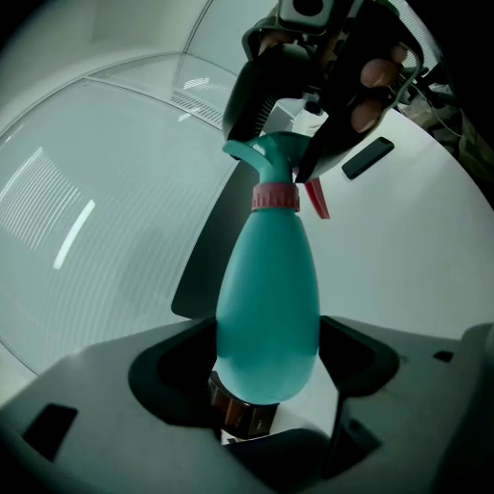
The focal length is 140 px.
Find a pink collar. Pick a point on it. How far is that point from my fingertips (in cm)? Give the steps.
Where the fingertips would meet: at (277, 313), depth ≈ 11.0 cm
Pink collar: at (275, 198), depth ≈ 6.6 cm
Ahead = object depth − fingertip depth = 6.6 − 11.0 = -4.4 cm
Right of the fingertips ≈ -0.4 cm
Down from the fingertips ≈ -7.6 cm
Straight-line distance = √(ahead² + right² + down²) = √((-4.4)² + (-0.4)² + (-7.6)²) = 8.8 cm
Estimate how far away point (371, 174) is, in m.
0.287
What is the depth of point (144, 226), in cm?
37.2
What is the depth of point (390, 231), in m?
0.215
